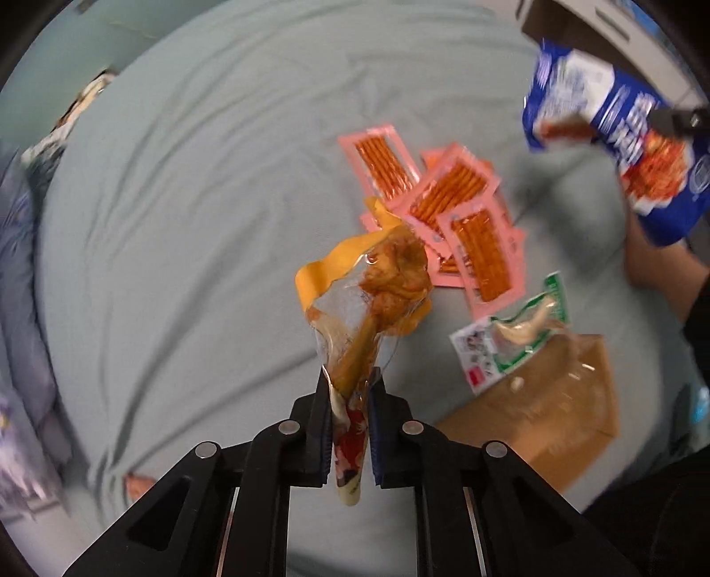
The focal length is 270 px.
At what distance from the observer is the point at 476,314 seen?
0.265 meters

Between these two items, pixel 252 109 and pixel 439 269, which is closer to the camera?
pixel 439 269

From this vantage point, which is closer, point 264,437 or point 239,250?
point 264,437

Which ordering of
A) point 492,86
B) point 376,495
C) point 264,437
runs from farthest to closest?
point 492,86 → point 376,495 → point 264,437

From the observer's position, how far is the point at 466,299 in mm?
268

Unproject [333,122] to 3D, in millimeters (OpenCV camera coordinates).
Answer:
(-24, -231, 298)

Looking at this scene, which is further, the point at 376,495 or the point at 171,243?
the point at 171,243

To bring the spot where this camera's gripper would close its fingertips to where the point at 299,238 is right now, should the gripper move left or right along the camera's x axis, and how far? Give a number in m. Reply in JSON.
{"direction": "left", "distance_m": 0.057}

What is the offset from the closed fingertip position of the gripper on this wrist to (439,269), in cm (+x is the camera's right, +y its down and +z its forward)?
(8.8, -6.8, 13.7)

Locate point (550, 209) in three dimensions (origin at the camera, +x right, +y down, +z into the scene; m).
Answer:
(0.255, -0.120, 0.270)

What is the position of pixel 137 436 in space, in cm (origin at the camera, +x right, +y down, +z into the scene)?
(-31.5, 19.6, 27.4)

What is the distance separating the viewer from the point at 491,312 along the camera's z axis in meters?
0.263

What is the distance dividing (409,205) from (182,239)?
0.916ft

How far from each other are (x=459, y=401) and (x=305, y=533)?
0.829ft

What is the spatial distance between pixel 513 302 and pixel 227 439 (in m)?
0.358

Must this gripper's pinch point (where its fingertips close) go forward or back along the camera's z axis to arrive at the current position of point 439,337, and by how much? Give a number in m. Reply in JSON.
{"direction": "forward", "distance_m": 0.135}

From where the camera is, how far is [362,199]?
0.285 metres

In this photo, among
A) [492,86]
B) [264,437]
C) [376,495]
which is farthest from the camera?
[492,86]

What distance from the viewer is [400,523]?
245 mm

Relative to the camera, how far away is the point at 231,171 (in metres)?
0.300

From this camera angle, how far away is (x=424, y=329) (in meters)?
0.267

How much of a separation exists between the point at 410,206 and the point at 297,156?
14.9 cm

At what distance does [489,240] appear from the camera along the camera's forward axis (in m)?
0.268

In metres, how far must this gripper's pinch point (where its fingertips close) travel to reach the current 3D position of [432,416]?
0.171

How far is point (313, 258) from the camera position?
281mm

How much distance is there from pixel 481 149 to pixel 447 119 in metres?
0.063

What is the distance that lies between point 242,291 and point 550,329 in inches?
13.76
